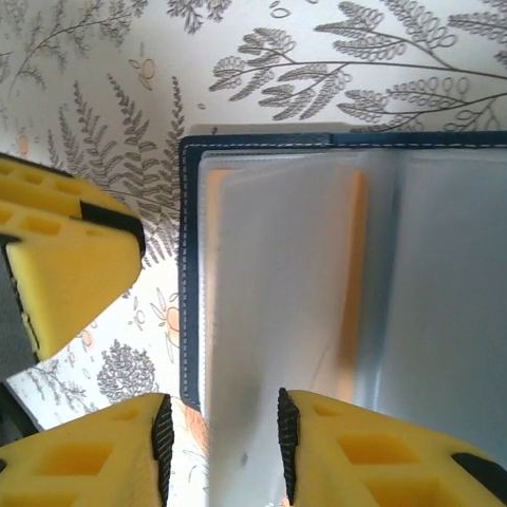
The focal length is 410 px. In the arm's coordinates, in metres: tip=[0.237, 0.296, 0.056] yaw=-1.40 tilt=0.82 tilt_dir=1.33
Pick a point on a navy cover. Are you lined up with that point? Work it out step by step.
Navy cover: pixel (188, 264)
Spot straight below the gripper: (296, 371)
Error right in the picture ≈ -0.057 m
Error up in the picture ≈ 0.022 m
Picture right, in the arm's axes = (cos(yaw), sin(yaw)) = (cos(-1.40), sin(-1.40)) = (0.170, -0.985)
Picture up, in the arm's axes = (-sin(yaw), cos(yaw)) = (0.985, 0.170)
Move = error right · picture right + error up · picture up = -0.057 · (0.170, -0.985) + 0.022 · (0.985, 0.170) = (0.012, 0.060) m
Goal = tip + move = (0.237, 0.296) + (0.012, 0.060) = (0.249, 0.356) m
Length of the move = √(0.012² + 0.060²) = 0.061 m
Lined up (within 0.02 m)? 0.061 ≥ 0.02, so no
